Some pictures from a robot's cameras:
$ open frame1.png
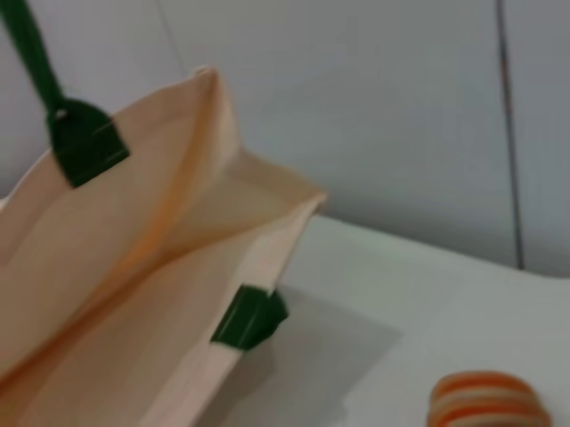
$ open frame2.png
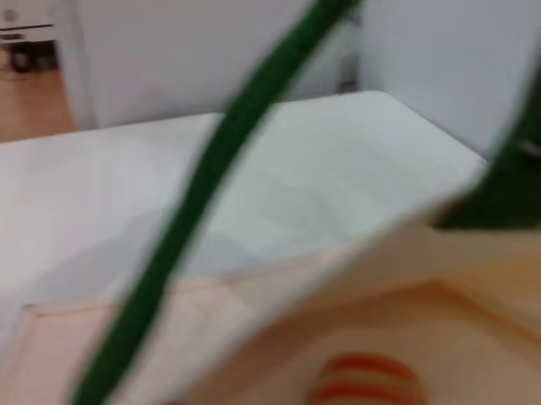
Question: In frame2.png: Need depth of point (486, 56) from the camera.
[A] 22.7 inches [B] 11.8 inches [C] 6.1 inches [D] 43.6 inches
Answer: A

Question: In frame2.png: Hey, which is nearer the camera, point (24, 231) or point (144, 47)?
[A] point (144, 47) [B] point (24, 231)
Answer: B

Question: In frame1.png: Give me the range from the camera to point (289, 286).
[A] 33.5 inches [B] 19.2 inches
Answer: B

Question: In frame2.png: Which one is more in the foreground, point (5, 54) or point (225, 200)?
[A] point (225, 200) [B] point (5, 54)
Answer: A

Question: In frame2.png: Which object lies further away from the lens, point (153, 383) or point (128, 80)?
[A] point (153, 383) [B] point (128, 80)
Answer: B

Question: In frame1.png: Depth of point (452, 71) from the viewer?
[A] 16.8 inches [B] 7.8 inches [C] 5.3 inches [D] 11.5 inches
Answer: A

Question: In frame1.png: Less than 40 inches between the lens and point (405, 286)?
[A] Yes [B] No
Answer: A

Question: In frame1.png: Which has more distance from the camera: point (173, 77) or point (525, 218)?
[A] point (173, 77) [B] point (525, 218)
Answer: A

